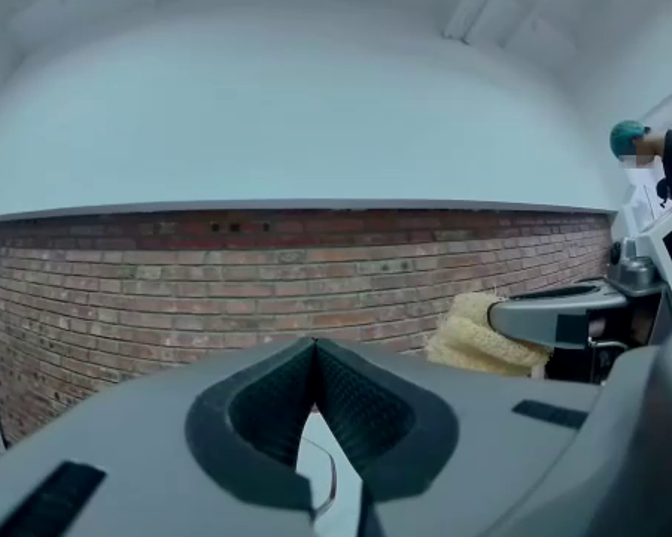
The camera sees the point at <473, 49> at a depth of 1080 millimeters.
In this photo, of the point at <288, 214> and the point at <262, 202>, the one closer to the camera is the point at <262, 202>.
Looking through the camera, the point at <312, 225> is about 825 millimeters away.
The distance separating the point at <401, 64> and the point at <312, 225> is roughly 994 millimeters.
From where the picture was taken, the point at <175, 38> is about 623 millimeters away.
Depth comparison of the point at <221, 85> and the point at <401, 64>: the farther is the point at <401, 64>.
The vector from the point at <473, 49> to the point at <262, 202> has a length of 1928 millimeters.
